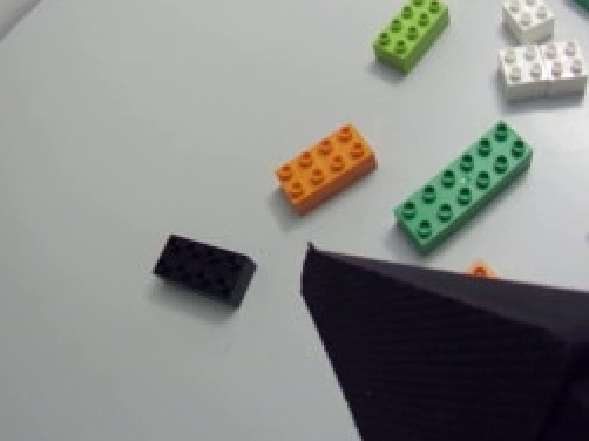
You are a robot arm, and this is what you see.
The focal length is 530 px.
**What depth would a depth sensor at the camera report for the spot at pixel (66, 289)?**
39.2cm

**How far away from the viewer does the spot at pixel (125, 214) sit?**
40.8cm

**Give the depth of the spot at pixel (306, 50) relative to the camera.**
42.5cm

**What is the distance between the camera and the spot at pixel (559, 19)?**
36.4cm

**What distance is the spot at pixel (327, 111) from the camera at?**
39.5cm

**Is the spot at pixel (339, 315) more in the foreground than the spot at pixel (188, 90)?**
yep

